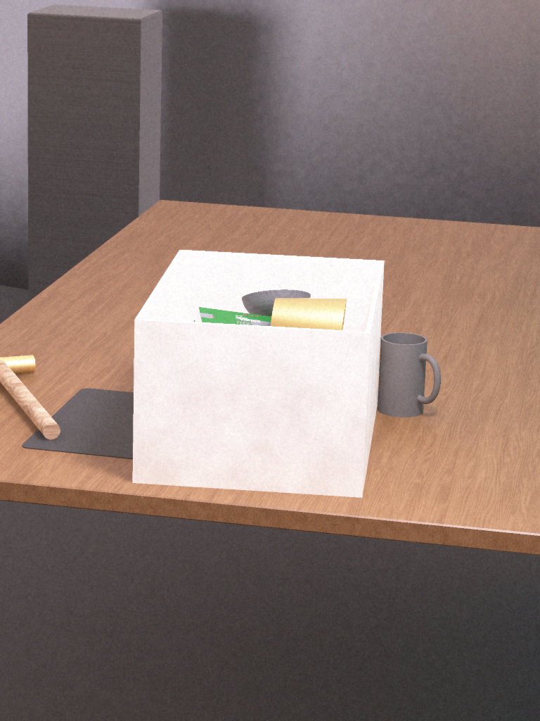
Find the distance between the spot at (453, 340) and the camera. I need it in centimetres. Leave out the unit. 330
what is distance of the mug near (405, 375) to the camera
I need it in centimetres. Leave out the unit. 287
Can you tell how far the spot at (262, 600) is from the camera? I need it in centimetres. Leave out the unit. 415
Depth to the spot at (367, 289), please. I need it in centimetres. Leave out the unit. 288
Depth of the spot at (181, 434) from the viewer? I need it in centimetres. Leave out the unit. 256
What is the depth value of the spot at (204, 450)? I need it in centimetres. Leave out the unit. 256
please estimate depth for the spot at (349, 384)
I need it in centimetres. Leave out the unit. 252
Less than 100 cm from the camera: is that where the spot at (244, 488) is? No
